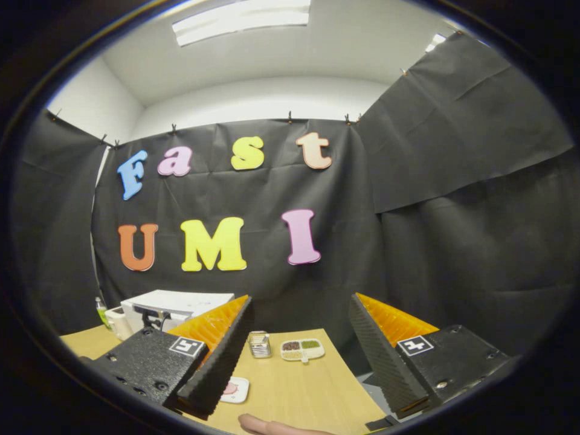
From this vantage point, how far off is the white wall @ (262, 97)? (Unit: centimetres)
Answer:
151.9 centimetres
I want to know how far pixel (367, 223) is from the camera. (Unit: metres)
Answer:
0.996 metres
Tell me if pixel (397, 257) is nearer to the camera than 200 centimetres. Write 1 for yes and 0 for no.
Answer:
1
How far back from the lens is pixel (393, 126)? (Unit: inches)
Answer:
30.5 inches
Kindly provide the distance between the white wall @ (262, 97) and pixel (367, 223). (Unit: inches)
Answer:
63.0 inches
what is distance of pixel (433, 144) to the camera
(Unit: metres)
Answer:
0.556 metres
